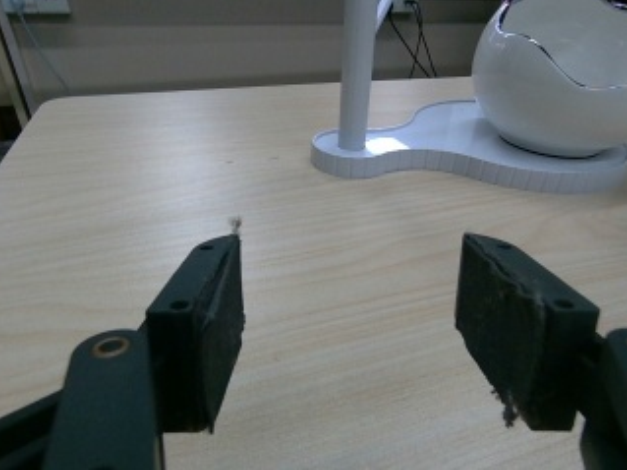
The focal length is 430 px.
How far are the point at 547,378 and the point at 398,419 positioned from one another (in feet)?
0.27

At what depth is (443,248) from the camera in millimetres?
228

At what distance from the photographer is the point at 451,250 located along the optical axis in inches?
8.94

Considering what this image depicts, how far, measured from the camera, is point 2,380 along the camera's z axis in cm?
14.8

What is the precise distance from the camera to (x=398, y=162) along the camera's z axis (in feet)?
0.99

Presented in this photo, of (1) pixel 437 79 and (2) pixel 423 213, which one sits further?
(1) pixel 437 79

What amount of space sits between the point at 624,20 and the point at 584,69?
0.129 ft

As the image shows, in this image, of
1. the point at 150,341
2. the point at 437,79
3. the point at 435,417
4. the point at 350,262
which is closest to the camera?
the point at 150,341

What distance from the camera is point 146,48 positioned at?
1.29 metres

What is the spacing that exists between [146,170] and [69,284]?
12.2cm

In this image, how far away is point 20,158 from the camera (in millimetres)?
301

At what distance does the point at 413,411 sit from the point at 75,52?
4.723 feet

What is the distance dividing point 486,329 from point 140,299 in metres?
0.15

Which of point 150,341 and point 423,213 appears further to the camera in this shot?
point 423,213

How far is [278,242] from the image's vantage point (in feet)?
0.74

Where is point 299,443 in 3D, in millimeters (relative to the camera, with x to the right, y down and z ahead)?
(-4, 66, 134)

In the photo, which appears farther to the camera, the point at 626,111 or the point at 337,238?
the point at 626,111

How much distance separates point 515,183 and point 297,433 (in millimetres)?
233

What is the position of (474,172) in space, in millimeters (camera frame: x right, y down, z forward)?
(114, -44, 299)

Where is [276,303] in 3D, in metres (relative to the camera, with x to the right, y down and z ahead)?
(-0.016, 0.030, 0.186)

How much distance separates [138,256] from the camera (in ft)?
0.69

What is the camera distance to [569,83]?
0.26m

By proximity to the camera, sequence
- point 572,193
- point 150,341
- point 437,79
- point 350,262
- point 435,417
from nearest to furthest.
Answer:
point 150,341
point 435,417
point 350,262
point 572,193
point 437,79
